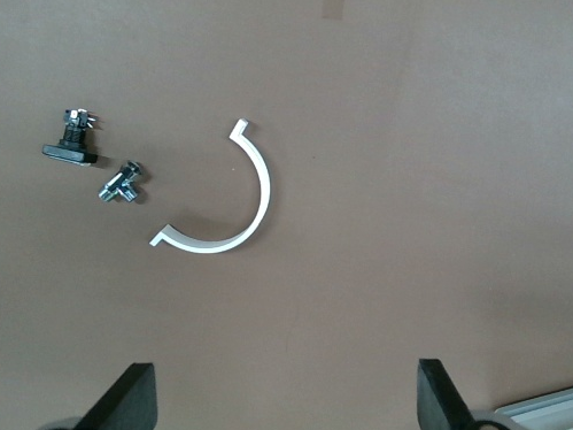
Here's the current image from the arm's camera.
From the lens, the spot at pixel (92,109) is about 56 cm away.
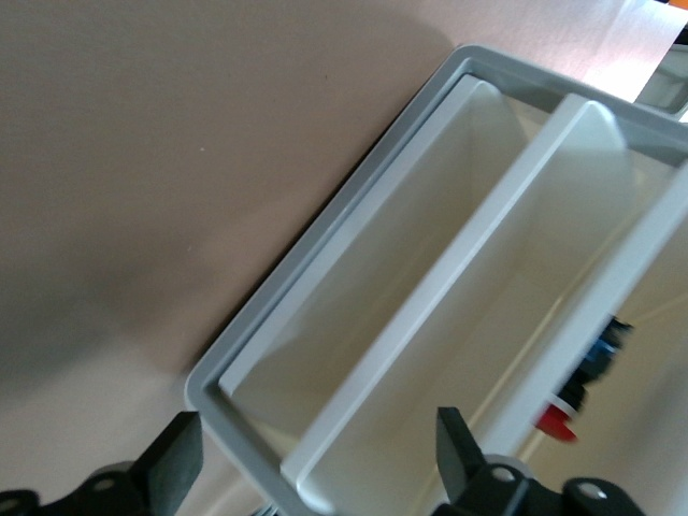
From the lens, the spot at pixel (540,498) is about 10 cm away.
